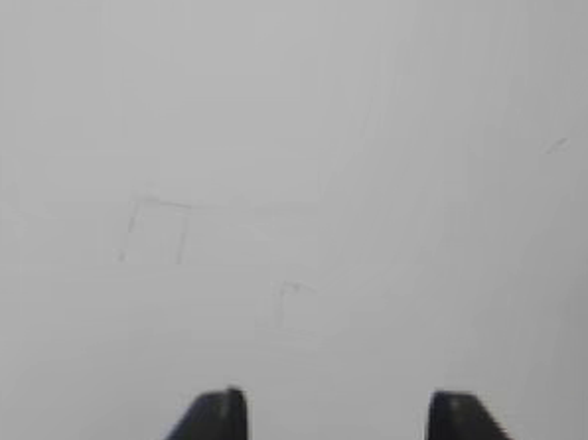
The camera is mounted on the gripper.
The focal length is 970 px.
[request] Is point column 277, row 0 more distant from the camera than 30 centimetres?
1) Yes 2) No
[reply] 1)
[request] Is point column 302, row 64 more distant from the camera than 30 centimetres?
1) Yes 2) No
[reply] 1)
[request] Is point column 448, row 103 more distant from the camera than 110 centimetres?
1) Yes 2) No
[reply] 2)
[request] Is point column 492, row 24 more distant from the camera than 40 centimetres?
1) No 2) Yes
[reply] 2)
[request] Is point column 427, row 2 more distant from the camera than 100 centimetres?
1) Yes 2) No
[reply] 2)
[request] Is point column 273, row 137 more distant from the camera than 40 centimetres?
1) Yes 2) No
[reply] 1)
